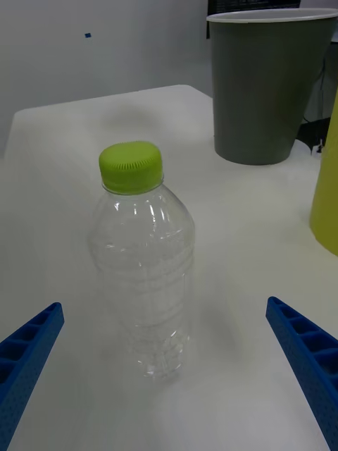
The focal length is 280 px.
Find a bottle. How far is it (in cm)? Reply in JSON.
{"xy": [142, 244], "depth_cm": 14.0}
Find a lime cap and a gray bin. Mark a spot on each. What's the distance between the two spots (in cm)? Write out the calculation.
Lime cap: at (135, 166), depth: about 12.5 cm
Gray bin: at (263, 77), depth: about 41.8 cm
Gap across the image: about 25.9 cm
Depth gap = 41.8 - 12.5 = 29.3 cm
Straight-line distance = sqrt(gap across the image^2 + depth gap^2) = sqrt(25.9^2 + 29.3^2) = 39.1 cm
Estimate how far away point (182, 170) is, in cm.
53.7
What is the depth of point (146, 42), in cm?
164.0
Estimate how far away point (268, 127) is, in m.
0.47
